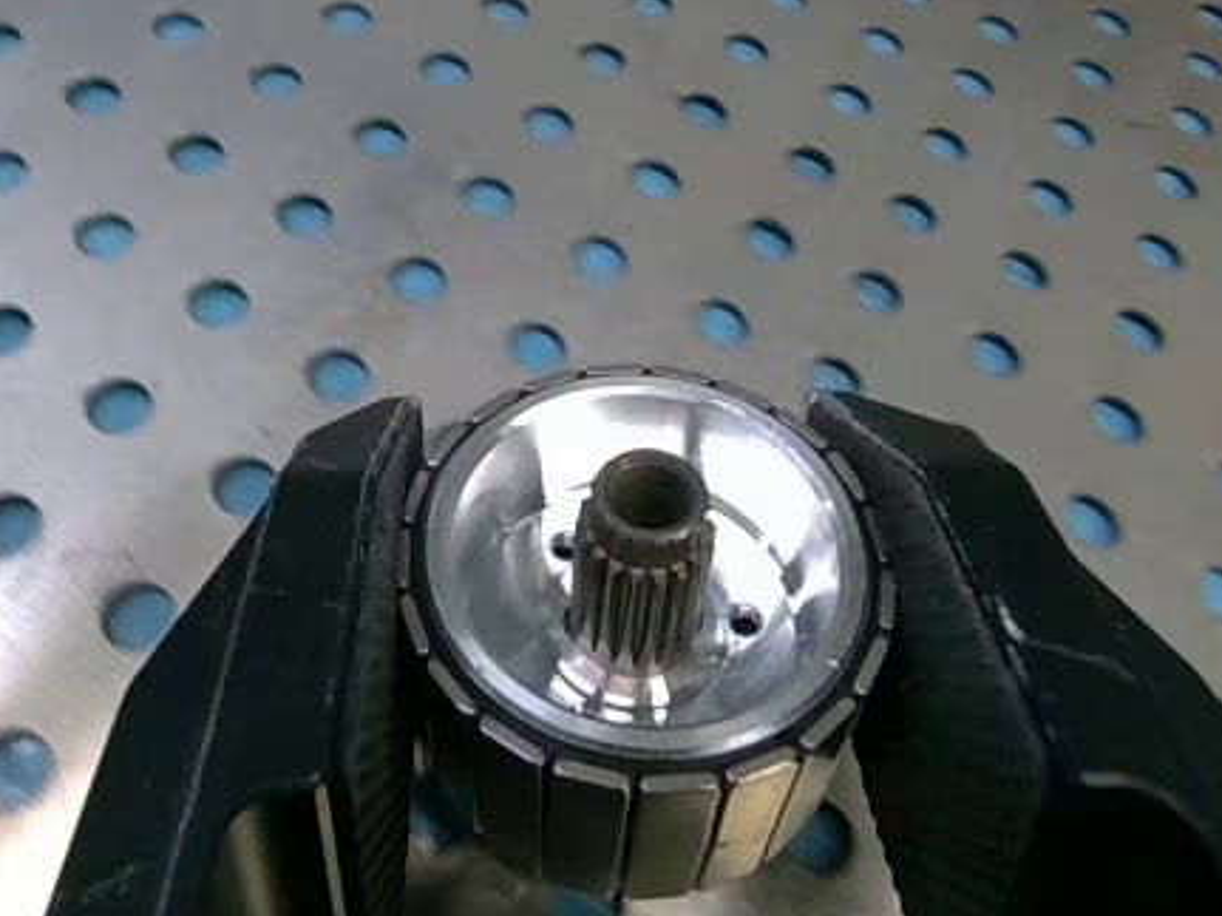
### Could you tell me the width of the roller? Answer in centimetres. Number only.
3.4

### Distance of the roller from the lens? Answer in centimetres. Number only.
7.8

